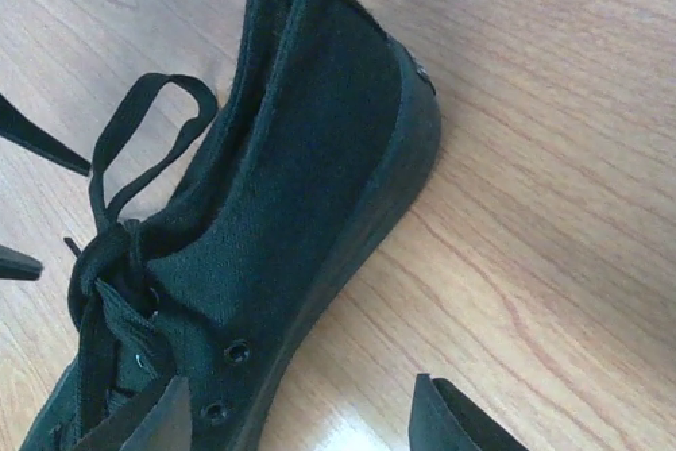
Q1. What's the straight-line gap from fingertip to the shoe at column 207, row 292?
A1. 57 millimeters

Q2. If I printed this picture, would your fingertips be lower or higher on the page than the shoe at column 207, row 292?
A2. lower

